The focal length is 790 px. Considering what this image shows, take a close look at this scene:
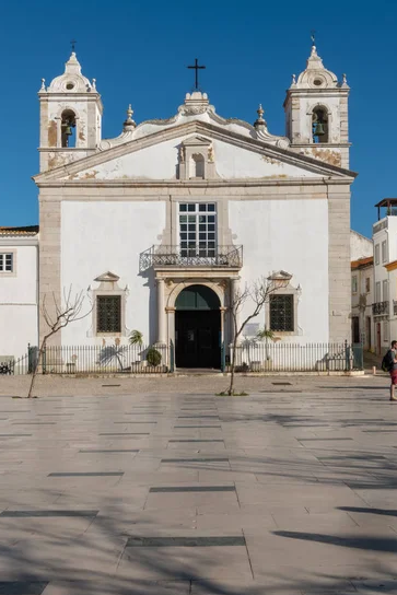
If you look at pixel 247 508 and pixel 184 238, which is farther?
pixel 184 238

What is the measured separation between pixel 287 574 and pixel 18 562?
1818 mm

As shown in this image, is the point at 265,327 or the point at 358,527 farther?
the point at 265,327

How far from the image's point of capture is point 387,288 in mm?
45806

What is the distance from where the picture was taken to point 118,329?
3310 cm

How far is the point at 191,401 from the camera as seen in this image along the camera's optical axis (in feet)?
66.9

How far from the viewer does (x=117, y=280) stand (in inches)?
1302

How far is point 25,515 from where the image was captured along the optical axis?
6.80 m

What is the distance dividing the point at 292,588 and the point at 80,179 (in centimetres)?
2988

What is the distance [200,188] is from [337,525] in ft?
90.9

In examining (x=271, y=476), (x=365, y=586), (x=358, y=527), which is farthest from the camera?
(x=271, y=476)

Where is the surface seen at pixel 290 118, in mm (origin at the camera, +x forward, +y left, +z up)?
(34908, -4042, 7868)

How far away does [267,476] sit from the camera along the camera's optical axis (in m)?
8.64

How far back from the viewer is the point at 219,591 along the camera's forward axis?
4.66 metres

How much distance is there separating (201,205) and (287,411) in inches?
694

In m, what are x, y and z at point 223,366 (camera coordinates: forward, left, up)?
(32.03, -1.02, -2.81)

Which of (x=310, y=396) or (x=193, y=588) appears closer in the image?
(x=193, y=588)

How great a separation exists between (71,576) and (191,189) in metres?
28.9

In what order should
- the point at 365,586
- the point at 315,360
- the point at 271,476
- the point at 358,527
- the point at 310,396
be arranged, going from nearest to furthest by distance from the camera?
1. the point at 365,586
2. the point at 358,527
3. the point at 271,476
4. the point at 310,396
5. the point at 315,360

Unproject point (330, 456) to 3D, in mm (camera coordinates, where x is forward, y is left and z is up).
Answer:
(10052, -1679, -2019)

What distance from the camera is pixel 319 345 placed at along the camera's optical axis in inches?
1294

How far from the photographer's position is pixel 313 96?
113 ft

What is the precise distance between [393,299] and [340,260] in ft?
41.0
